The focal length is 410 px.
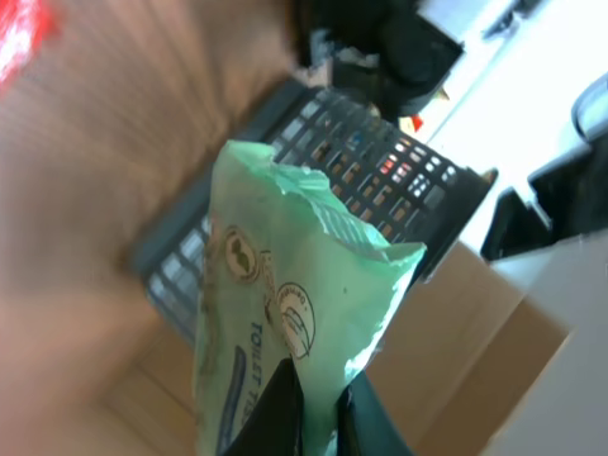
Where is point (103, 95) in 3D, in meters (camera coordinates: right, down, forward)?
(-0.130, -0.086, 0.271)

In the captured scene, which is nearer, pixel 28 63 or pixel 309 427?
pixel 309 427

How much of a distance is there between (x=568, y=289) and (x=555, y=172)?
2.379m

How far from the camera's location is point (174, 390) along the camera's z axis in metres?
0.906

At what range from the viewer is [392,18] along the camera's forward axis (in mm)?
335

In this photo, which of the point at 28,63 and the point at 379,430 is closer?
the point at 379,430

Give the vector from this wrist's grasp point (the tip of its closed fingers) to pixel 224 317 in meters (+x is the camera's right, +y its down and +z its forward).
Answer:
(-0.028, -0.007, 0.033)

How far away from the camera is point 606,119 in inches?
13.89

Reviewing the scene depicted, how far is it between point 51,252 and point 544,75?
2605mm

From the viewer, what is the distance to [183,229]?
1.554 ft

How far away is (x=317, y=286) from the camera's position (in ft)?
0.242

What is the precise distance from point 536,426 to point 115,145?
274.2cm

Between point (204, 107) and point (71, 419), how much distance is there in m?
0.705

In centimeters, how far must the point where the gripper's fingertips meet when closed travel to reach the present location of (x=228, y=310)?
4.2

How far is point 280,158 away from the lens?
1.576 feet

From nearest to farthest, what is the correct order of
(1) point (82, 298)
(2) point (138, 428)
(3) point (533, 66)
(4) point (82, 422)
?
(1) point (82, 298) < (4) point (82, 422) < (2) point (138, 428) < (3) point (533, 66)

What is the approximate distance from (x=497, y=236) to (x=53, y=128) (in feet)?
1.132

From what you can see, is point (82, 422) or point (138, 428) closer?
point (82, 422)

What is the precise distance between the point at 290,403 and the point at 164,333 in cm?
91.5

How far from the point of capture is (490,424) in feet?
3.027

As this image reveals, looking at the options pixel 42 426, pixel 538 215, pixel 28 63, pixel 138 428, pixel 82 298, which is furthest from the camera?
pixel 138 428

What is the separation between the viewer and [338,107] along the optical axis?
49.2 centimetres

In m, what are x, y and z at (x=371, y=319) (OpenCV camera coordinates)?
(0.012, 0.016, 0.070)

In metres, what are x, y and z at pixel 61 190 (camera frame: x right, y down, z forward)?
(-0.175, -0.027, 0.303)

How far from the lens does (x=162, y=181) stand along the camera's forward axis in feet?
1.383

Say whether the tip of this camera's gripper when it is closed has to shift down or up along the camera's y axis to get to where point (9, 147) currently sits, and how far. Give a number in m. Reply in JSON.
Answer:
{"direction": "up", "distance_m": 0.080}

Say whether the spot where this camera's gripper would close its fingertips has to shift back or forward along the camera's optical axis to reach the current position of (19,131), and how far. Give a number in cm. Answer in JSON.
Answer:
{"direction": "forward", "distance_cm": 14.2}
